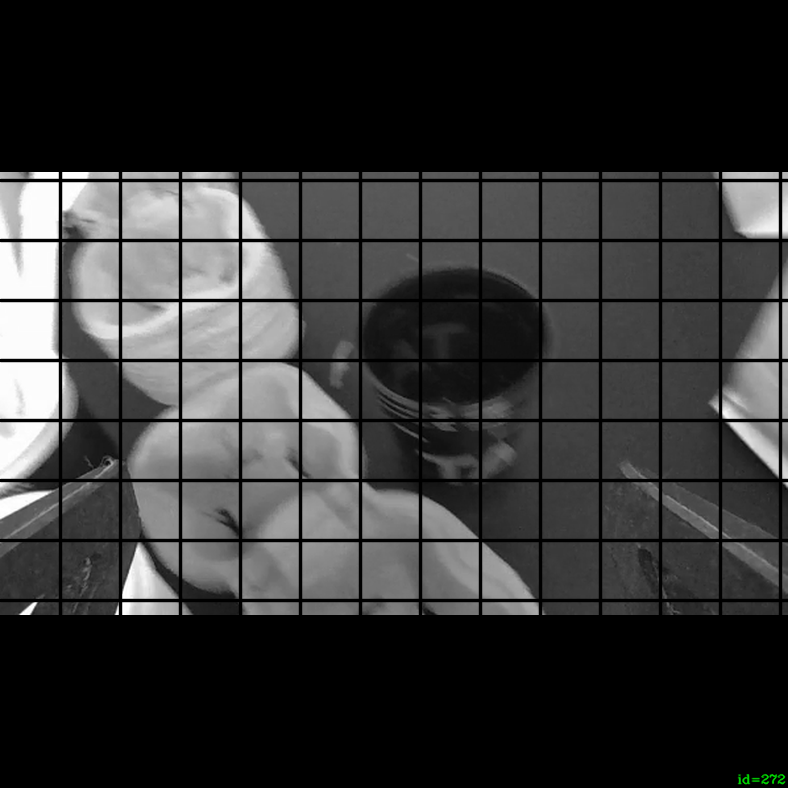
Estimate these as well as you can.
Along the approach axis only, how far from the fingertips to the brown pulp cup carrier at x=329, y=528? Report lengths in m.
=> 0.089 m.
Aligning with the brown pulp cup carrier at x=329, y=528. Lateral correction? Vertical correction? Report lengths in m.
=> 0.019 m left, 0.106 m down.
